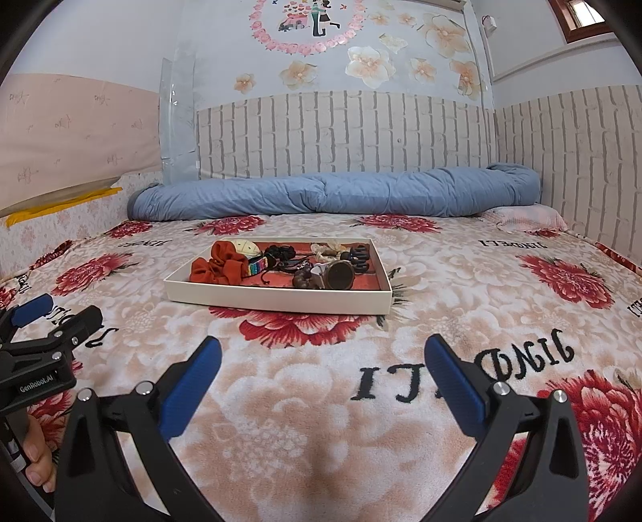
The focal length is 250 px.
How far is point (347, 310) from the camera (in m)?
0.31
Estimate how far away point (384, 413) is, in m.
0.17
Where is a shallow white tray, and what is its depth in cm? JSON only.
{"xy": [277, 299], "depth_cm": 30.9}
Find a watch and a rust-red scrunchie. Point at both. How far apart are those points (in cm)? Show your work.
Watch: at (339, 275), depth ≈ 33.1 cm
Rust-red scrunchie: at (219, 265), depth ≈ 36.1 cm
Gap in the image plane ≈ 18.3 cm
Depth gap = 36.1 - 33.1 = 3.0 cm
Distance = sqrt(gap in the image plane^2 + depth gap^2) = sqrt(18.3^2 + 3.0^2) = 18.5 cm
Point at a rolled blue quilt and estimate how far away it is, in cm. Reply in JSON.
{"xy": [333, 193], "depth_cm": 90.8}
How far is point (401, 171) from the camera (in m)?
1.25
